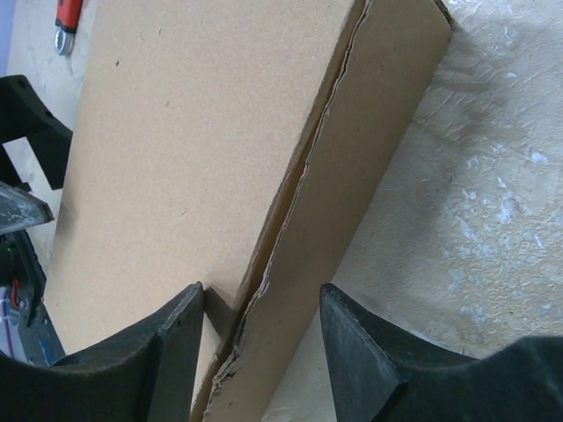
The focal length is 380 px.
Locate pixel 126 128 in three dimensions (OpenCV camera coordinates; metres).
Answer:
(-0.077, -0.041, 0.187)

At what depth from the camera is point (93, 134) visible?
0.703 feet

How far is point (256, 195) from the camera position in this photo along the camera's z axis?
0.409 feet

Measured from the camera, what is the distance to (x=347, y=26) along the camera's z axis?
0.105 m

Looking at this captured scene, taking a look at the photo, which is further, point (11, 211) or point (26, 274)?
point (26, 274)

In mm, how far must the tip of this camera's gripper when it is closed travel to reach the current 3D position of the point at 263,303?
10

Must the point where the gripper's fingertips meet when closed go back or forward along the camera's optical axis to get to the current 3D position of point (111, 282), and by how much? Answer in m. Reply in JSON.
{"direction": "forward", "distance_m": 0.050}

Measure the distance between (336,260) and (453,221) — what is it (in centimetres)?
5.2

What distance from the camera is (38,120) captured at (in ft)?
1.014

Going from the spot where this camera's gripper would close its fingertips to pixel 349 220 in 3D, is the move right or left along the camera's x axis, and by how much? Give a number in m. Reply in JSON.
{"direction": "right", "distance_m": 0.036}

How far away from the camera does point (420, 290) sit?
15.4 cm

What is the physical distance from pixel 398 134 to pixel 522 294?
73mm

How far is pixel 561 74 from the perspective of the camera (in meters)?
0.124

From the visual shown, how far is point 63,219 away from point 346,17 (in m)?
0.226

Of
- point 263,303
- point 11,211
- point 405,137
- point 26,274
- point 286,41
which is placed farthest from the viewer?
point 26,274

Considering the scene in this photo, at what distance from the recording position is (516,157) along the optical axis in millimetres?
132

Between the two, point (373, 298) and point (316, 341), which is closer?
point (373, 298)

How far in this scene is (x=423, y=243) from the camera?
154 millimetres

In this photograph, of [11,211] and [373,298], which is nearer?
[373,298]

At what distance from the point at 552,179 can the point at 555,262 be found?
27mm

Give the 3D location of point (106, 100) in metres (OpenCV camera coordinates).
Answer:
(-0.094, -0.059, 0.202)

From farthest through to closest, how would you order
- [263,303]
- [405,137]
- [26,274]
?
[26,274], [405,137], [263,303]

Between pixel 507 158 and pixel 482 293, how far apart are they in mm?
48

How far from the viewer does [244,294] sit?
0.130 metres

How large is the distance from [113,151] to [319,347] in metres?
0.145

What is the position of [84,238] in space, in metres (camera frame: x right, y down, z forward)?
(-0.119, 0.017, 0.224)

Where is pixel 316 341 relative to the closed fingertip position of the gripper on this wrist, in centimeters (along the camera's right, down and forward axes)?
(2.4, 3.6, 4.0)
